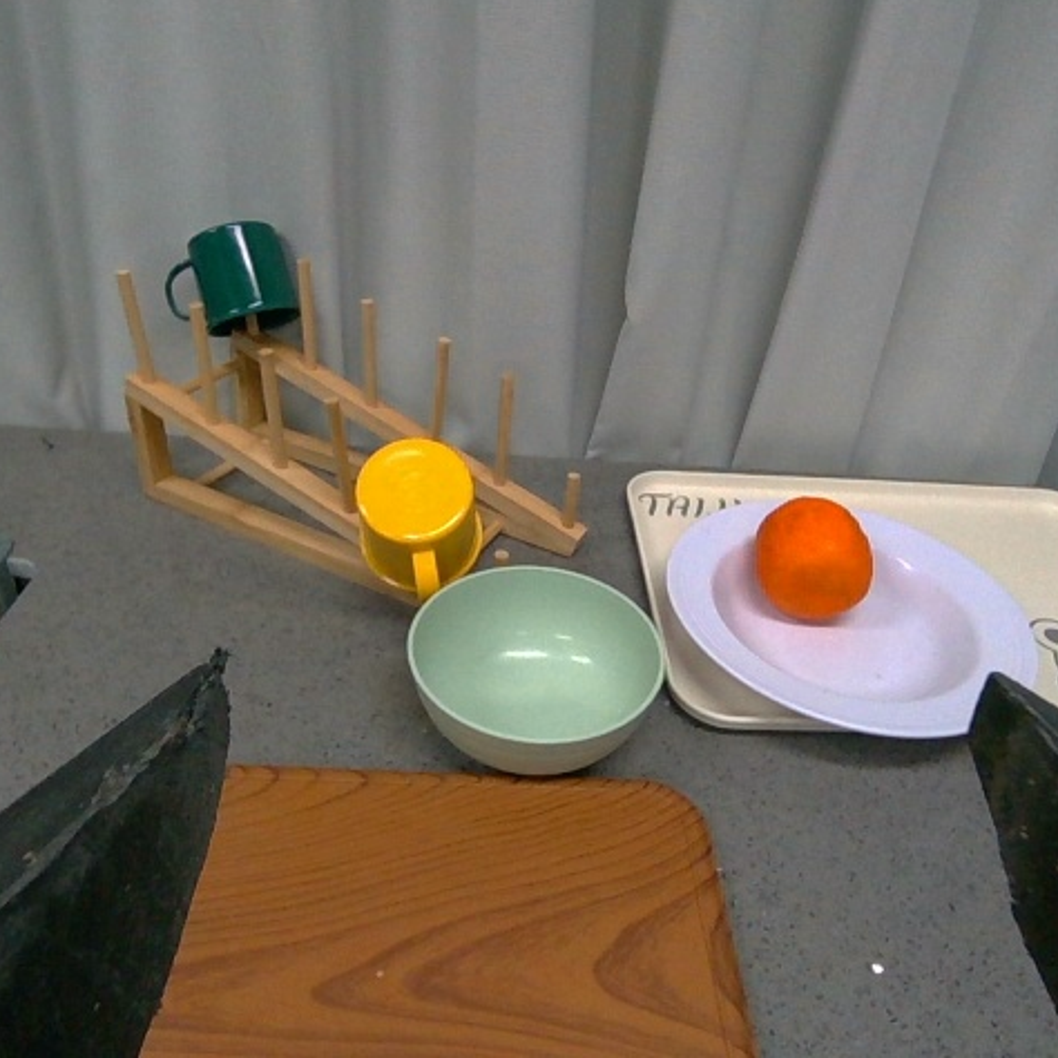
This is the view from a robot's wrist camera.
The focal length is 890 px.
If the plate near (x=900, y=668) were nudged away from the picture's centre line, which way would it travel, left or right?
right
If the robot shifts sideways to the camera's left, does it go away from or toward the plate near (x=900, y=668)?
away from
